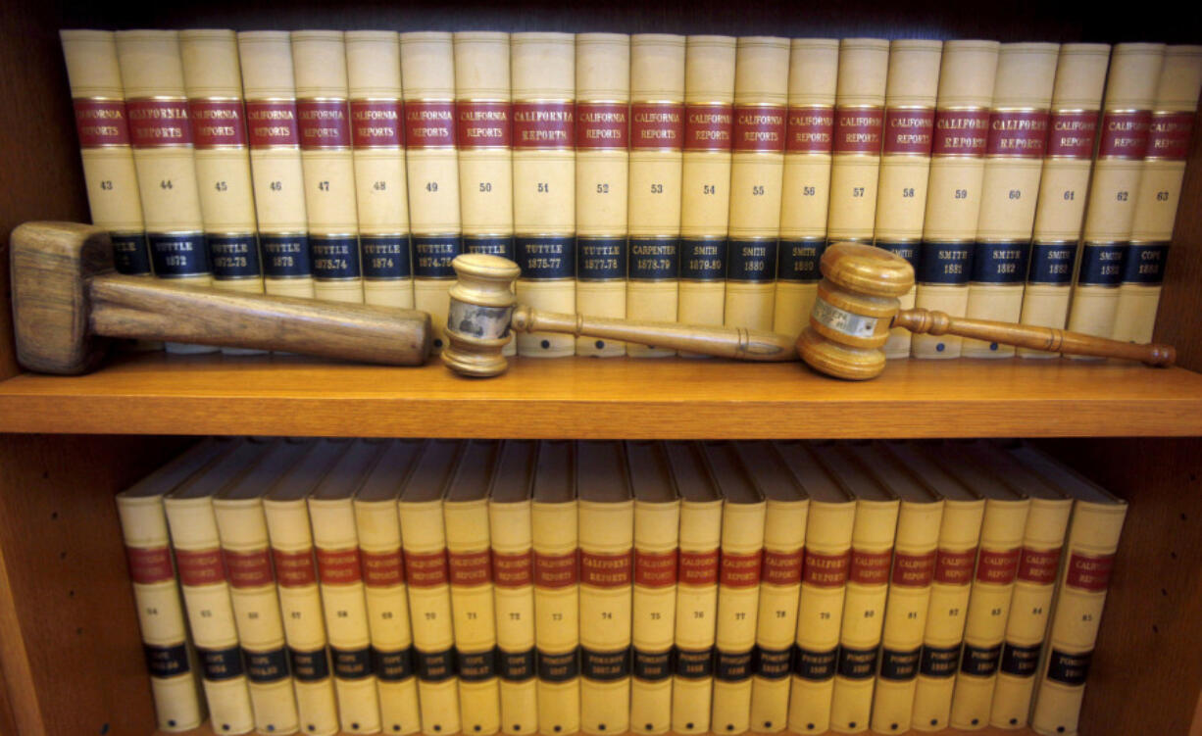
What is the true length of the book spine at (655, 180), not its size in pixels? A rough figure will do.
234 millimeters
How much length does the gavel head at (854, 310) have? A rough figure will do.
91 millimeters
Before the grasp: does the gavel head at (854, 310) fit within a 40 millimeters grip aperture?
no
